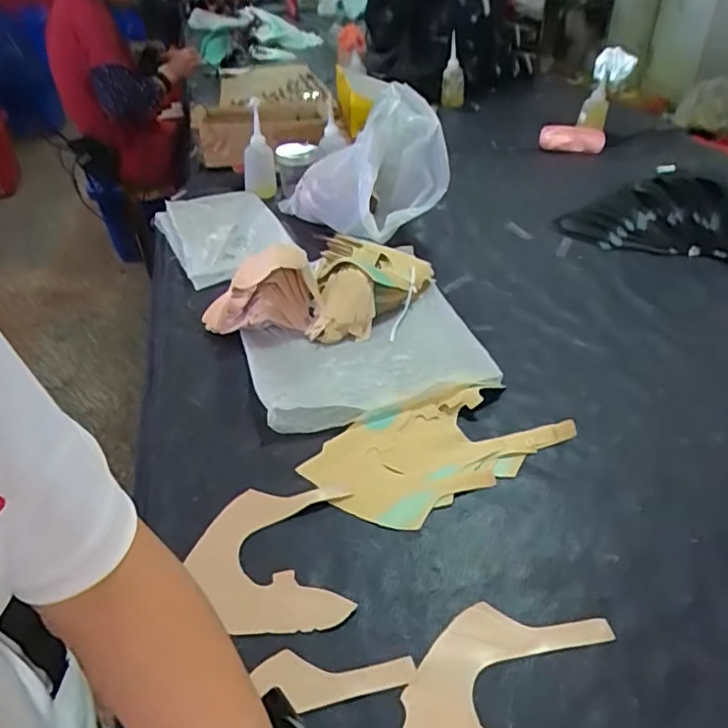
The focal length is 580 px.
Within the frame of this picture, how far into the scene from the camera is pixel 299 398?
0.660 meters

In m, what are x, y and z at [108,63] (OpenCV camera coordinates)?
(-0.735, -0.865, 1.669)

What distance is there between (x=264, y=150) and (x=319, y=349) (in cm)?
59.2

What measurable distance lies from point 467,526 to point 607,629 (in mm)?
144

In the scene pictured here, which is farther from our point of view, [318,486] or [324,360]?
[324,360]

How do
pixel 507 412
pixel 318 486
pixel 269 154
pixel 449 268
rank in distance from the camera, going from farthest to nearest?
pixel 269 154 → pixel 449 268 → pixel 507 412 → pixel 318 486

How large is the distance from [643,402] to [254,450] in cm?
45.1

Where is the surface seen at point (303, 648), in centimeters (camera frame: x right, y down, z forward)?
(-4.9, 22.9, 46.8)

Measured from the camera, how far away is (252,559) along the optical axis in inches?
20.80

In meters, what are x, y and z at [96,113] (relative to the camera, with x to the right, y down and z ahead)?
(-0.843, -0.790, 1.830)

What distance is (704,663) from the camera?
0.452m

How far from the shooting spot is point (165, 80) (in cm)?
178.6

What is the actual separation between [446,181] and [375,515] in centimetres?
57.6

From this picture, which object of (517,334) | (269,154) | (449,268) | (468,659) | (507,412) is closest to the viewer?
(468,659)

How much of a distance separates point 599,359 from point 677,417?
0.446ft

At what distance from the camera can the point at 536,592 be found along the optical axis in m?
0.503

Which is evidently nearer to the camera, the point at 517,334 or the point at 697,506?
the point at 697,506

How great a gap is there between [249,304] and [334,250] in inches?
7.73

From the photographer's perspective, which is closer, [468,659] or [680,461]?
[468,659]

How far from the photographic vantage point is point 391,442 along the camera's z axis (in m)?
0.643

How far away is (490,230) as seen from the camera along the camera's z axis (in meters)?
1.021

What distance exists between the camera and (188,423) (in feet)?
2.223

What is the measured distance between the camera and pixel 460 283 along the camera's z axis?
0.893 meters
